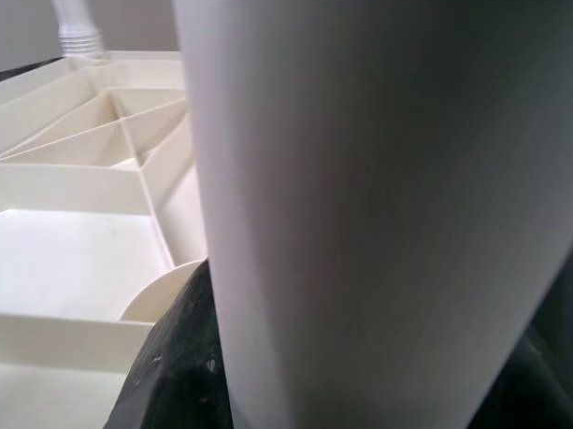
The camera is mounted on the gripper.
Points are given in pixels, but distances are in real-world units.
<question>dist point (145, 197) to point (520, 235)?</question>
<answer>20.7 cm</answer>
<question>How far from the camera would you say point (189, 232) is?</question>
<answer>20.2 cm</answer>
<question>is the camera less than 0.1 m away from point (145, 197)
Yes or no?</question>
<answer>no</answer>
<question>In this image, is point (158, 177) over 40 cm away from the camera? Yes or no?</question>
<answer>no</answer>
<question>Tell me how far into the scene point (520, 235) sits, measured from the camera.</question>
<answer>4.8 cm</answer>
